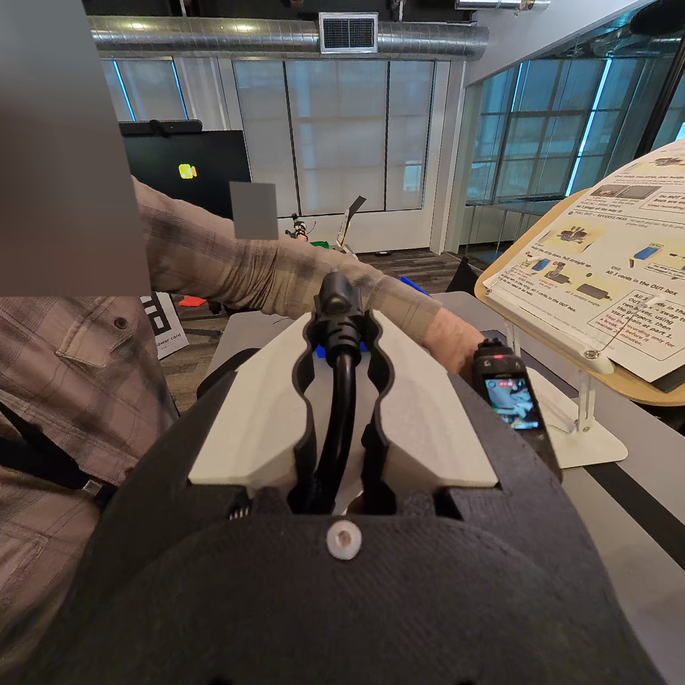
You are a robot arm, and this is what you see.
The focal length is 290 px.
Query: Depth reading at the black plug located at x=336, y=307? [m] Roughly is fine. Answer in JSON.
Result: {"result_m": 0.13}
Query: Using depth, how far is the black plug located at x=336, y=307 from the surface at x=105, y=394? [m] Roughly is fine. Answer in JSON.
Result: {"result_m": 0.31}
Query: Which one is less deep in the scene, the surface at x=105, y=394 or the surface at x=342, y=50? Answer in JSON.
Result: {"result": "surface at x=105, y=394"}
